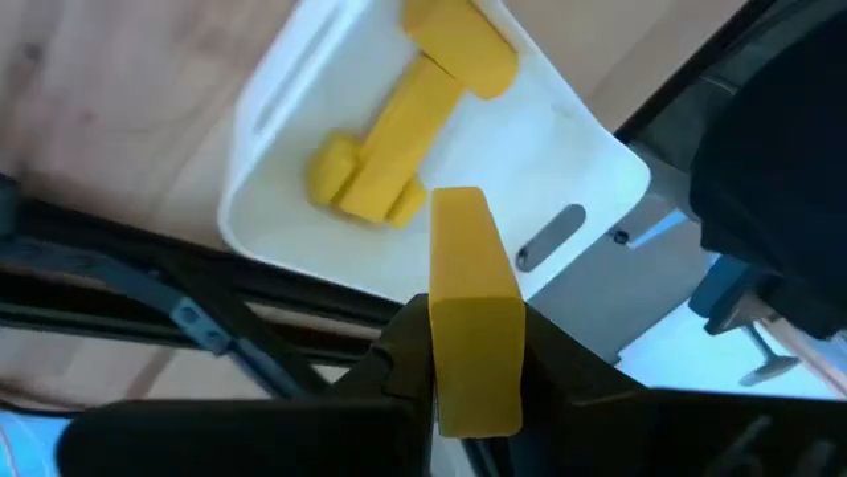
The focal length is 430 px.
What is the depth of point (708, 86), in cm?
32.7
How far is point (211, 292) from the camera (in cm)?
24.2
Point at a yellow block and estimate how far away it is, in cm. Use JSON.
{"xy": [478, 312], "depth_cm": 6.9}
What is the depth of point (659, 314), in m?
2.38
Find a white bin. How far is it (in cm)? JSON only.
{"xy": [524, 146], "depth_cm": 29.2}
